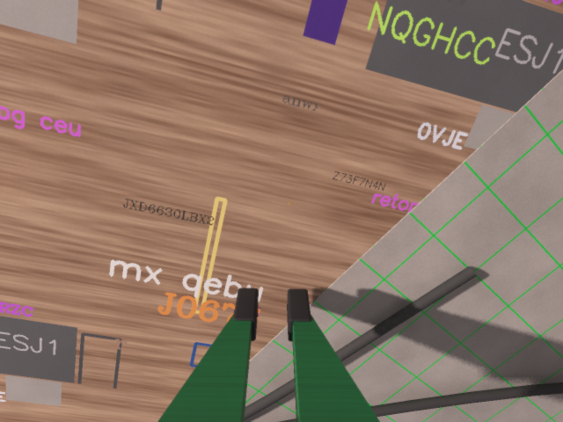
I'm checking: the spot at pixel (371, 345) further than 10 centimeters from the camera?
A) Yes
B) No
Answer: A)
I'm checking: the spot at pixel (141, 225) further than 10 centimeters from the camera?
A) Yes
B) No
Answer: A)
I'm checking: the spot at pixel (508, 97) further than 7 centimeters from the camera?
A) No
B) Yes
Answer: B)
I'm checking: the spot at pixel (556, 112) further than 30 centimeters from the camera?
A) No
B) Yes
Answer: A)
